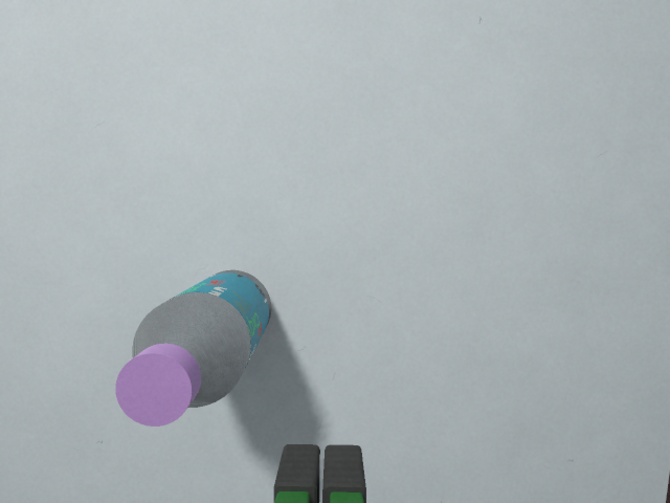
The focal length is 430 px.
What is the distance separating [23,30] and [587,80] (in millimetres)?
396

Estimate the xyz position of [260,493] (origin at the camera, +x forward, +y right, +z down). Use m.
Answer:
(0.329, -0.058, 0.185)

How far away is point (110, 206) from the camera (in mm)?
307

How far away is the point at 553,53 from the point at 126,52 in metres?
0.300

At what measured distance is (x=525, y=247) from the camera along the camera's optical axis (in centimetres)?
31.6

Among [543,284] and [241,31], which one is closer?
[241,31]

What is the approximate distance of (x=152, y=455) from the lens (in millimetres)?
325

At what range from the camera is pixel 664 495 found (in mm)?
337

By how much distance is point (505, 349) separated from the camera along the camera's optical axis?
0.323m

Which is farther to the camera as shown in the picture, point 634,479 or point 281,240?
point 634,479

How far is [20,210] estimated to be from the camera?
306 millimetres

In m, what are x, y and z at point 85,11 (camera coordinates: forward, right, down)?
(0.295, -0.172, -0.165)

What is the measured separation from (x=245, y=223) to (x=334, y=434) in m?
0.172

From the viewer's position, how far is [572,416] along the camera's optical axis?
32.9cm

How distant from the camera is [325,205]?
1.018 ft

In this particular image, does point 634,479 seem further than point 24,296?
Yes

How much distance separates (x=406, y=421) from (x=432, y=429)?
21 millimetres
